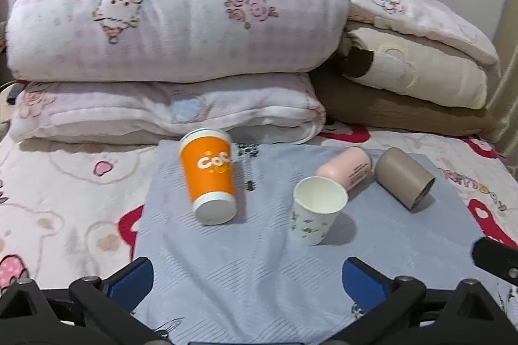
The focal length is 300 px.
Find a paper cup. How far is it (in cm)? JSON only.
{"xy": [320, 198], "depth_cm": 41.2}
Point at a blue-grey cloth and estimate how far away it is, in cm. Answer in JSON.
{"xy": [239, 280], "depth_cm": 37.3}
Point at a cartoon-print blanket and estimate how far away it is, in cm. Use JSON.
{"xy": [52, 212], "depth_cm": 42.0}
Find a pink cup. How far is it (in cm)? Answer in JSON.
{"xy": [350, 167], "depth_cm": 47.9}
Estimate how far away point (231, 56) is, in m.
0.47
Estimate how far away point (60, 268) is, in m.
0.34
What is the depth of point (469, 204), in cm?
56.8
